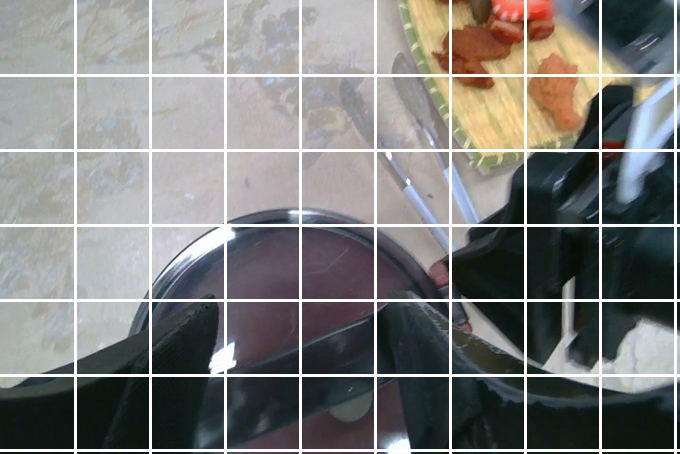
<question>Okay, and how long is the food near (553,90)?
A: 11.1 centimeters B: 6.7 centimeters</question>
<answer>B</answer>
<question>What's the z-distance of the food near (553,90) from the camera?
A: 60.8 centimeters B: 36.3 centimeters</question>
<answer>B</answer>
